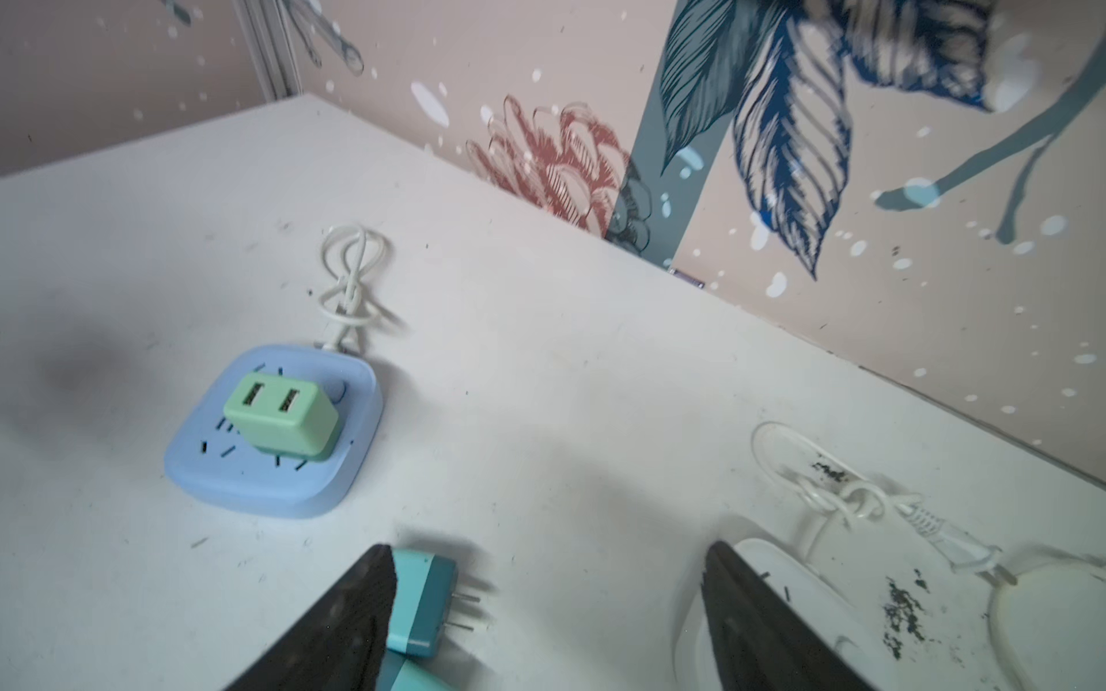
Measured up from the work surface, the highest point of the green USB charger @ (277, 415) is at 78 mm.
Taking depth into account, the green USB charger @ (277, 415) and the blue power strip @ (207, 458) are 69 mm apart.
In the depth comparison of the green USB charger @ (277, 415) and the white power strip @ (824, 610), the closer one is the green USB charger.
